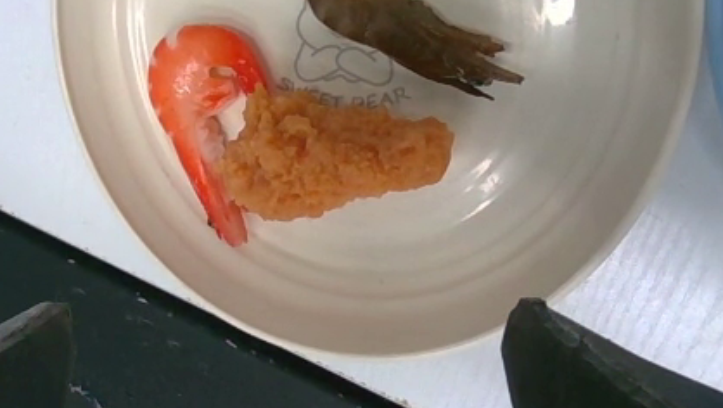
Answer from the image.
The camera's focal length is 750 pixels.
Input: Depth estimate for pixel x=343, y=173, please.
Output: about 8.6 inches
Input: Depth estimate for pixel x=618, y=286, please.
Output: about 9.1 inches
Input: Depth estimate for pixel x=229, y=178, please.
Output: about 9.0 inches
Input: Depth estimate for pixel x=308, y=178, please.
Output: about 8.6 inches
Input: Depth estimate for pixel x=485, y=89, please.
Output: about 8.7 inches
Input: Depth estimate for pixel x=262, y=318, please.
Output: about 10.0 inches
